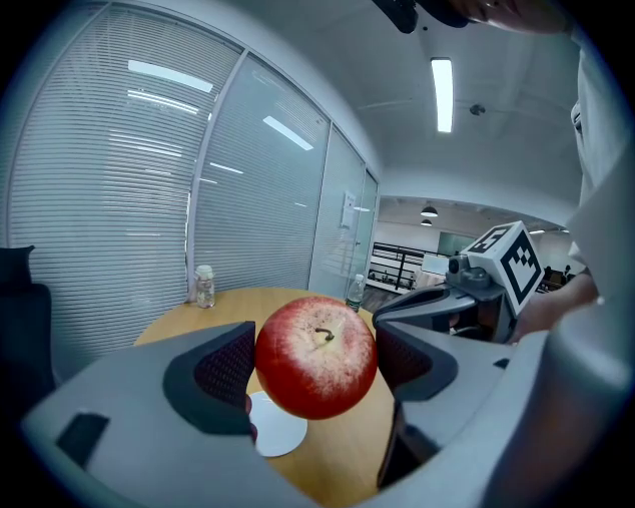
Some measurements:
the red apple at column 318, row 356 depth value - 0.06 metres
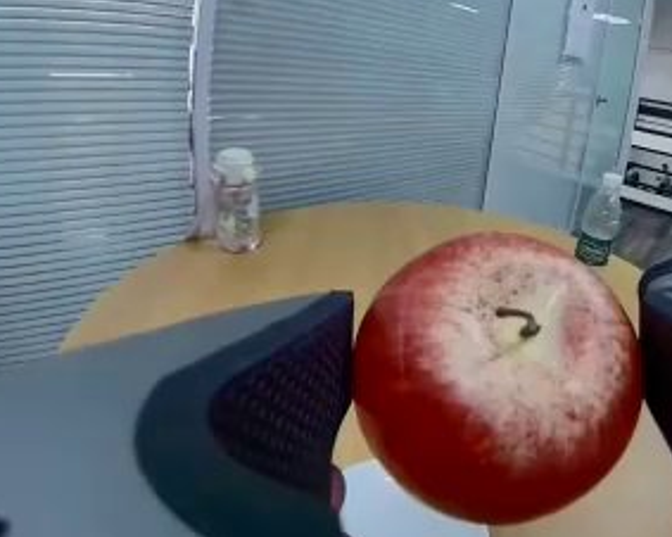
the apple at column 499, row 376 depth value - 0.07 metres
